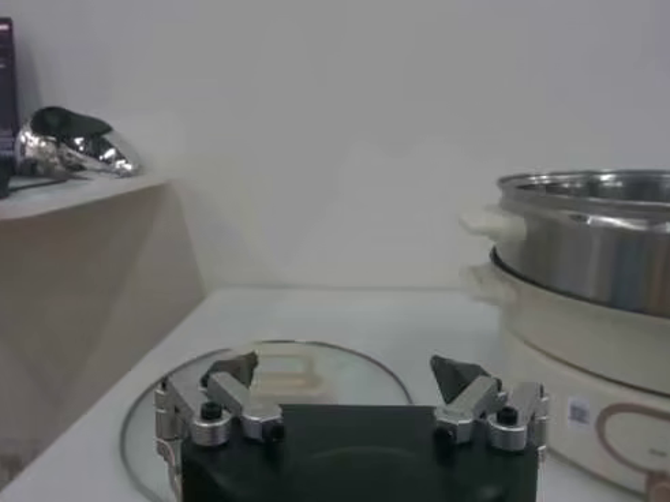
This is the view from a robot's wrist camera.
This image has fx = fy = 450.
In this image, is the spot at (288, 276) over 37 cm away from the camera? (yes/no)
Yes
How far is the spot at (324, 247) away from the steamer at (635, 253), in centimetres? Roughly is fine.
About 54 cm
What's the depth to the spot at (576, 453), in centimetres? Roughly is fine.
About 35 cm
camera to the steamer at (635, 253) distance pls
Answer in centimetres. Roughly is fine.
About 29 cm
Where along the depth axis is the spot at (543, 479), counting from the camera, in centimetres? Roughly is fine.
About 36 cm
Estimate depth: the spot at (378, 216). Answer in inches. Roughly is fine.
About 30 in
